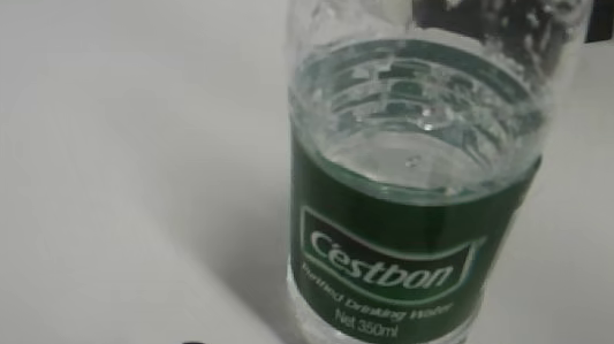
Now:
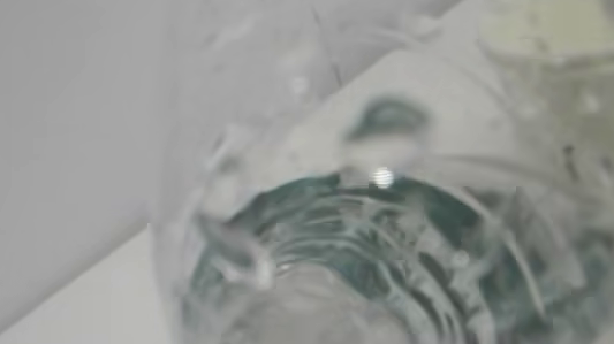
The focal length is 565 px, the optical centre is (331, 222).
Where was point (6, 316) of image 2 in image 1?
out of view
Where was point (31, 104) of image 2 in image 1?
out of view
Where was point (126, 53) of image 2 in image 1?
out of view
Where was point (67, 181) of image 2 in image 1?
out of view
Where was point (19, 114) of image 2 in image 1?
out of view
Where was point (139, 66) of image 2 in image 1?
out of view
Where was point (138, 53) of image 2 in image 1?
out of view
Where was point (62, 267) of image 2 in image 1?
out of view
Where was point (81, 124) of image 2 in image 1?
out of view
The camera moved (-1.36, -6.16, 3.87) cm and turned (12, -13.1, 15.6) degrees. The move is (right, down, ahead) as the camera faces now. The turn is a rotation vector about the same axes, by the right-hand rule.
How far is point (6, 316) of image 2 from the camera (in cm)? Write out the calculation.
Match in image 1: out of view, so can't triangulate
Depth by eye: about 38.8 cm
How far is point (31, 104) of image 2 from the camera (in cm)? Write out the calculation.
Match in image 1: out of view, so can't triangulate
Depth by eye: about 36.9 cm
